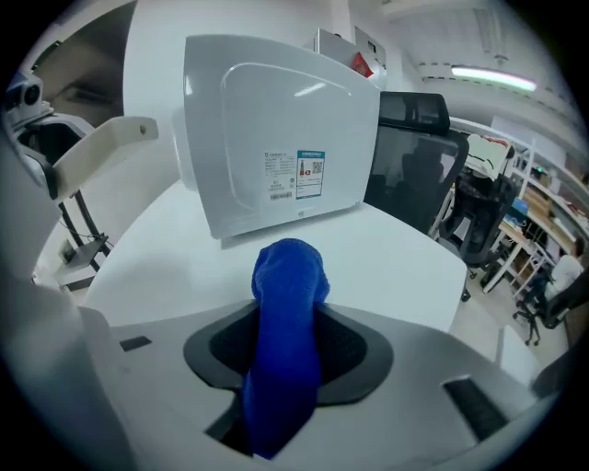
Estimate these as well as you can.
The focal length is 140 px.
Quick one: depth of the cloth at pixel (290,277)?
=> Roughly 0.094 meters.
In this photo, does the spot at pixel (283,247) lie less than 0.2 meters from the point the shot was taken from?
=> Yes.
